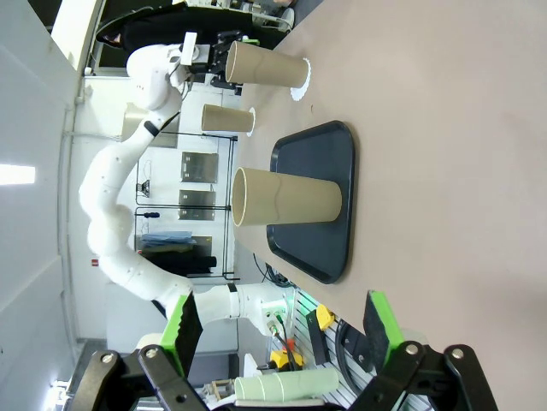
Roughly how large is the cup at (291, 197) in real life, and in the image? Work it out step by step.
Physical size ≈ 17.0 cm
Edge pixels: (232, 197), (341, 197)
Size in pixels = 341 - 232 = 109 px
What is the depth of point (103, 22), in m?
1.892
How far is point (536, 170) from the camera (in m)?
0.193
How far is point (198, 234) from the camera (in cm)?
412.2
